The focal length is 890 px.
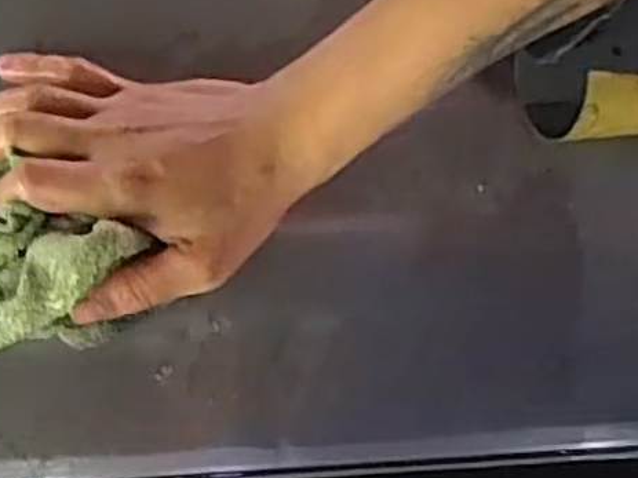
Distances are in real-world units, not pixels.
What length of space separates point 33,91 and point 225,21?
109mm

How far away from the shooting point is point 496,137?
475mm

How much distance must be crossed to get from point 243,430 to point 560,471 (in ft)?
0.519

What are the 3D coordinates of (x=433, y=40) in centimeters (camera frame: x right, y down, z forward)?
(4.0, -7.6, 37.9)

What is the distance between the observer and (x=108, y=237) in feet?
1.160

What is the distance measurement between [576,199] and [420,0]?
0.474 feet

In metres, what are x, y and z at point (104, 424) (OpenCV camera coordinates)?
(-0.099, 0.086, 0.398)

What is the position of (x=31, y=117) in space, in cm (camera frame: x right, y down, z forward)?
(-12.4, -5.3, 37.4)

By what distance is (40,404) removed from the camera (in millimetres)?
390

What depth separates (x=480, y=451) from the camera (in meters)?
0.447

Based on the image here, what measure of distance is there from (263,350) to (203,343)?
29mm

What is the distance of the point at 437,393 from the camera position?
441 mm

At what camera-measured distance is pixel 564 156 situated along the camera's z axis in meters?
0.478

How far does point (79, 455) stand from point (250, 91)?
18.5 centimetres

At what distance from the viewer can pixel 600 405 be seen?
45.6cm

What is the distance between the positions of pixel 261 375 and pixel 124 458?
76 millimetres

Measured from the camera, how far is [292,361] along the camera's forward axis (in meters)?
0.426

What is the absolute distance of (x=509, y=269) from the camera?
1.502 ft
